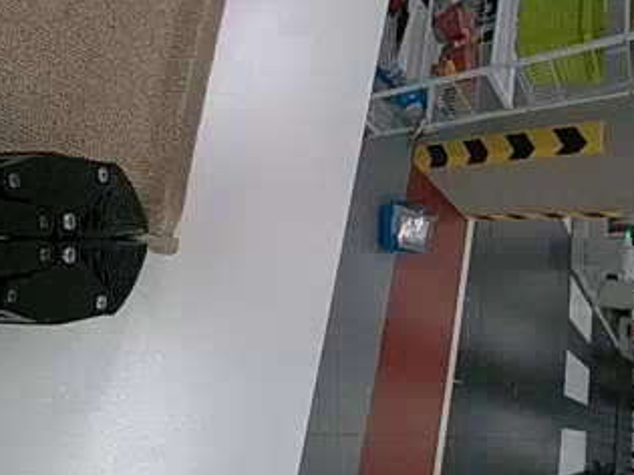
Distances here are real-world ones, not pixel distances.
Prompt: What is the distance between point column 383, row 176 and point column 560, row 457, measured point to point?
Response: Roughly 16.2 feet

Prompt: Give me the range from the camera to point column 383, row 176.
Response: Roughly 6.7 feet

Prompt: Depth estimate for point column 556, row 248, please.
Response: Roughly 16.8 feet

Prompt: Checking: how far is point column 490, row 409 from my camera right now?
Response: Roughly 10.7 feet

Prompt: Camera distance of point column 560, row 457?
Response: Roughly 17.0 feet

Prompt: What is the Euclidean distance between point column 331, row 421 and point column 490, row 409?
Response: Roughly 6.6 feet

